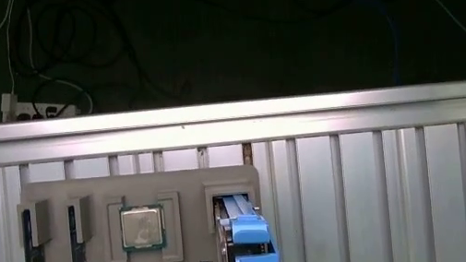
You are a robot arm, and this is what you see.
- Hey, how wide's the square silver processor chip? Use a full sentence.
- The square silver processor chip is approximately 0.034 meters in width.
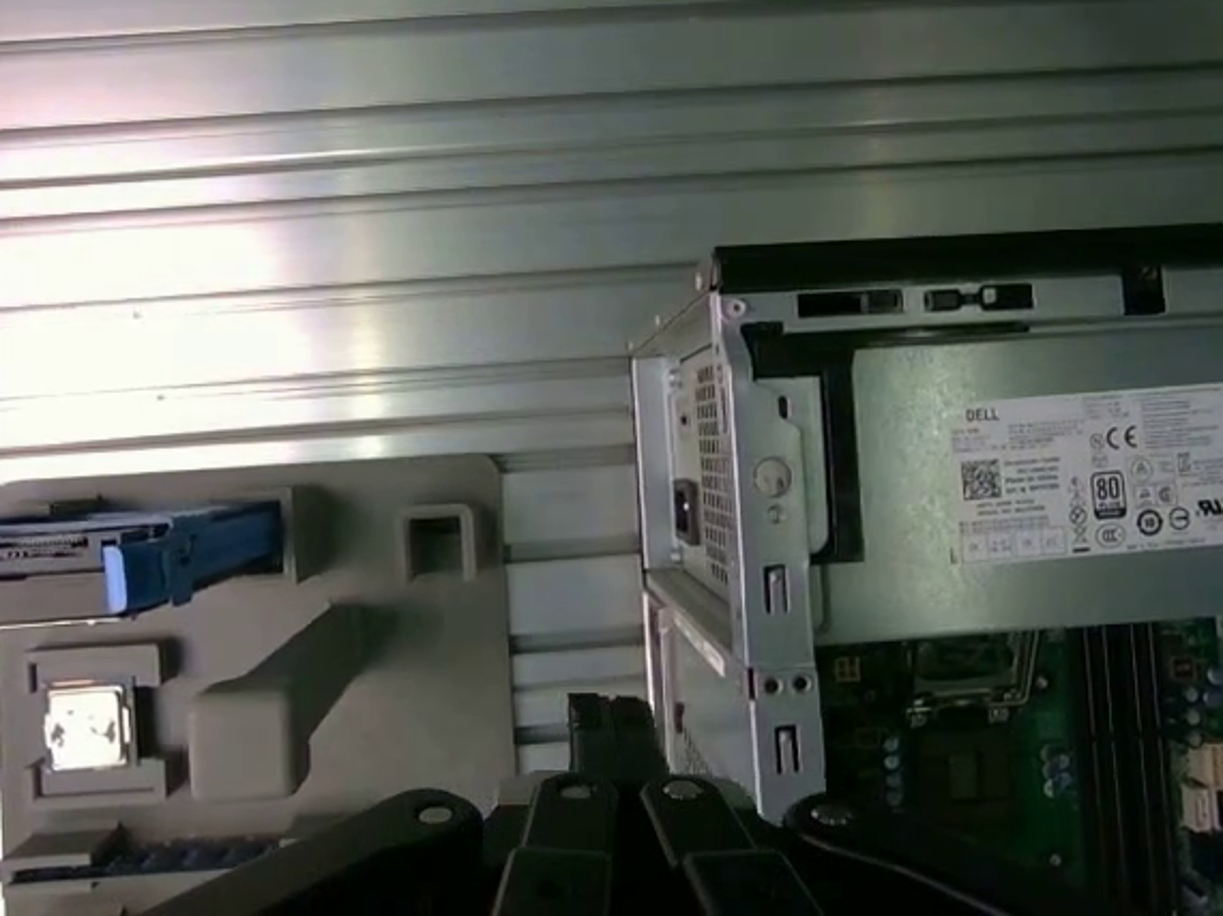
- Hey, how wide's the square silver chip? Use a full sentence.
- The square silver chip is approximately 0.035 meters in width.
